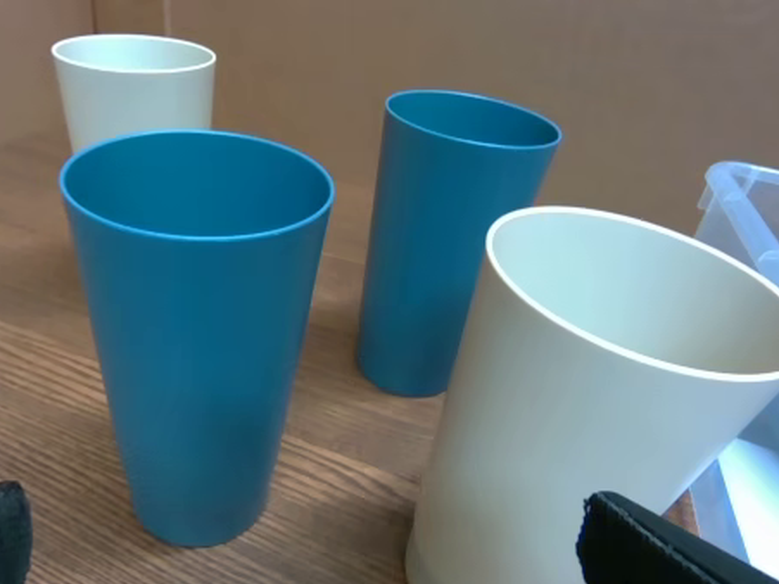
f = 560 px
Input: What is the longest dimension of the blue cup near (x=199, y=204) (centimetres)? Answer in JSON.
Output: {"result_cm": 16.4}
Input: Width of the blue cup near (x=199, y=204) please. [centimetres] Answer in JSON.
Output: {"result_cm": 7.4}
